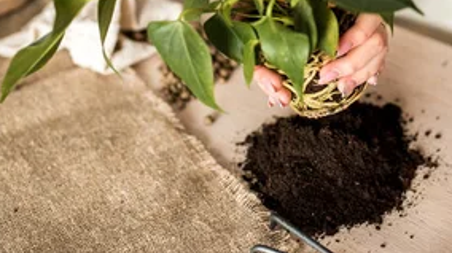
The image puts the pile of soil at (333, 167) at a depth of 111.4 centimetres.
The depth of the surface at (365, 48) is 107.5 centimetres.
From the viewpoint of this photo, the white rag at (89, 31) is 126.6 centimetres away.
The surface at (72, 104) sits 122.0 centimetres from the camera.
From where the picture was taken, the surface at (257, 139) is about 116.3 centimetres away.
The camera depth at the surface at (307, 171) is 111.5 centimetres.
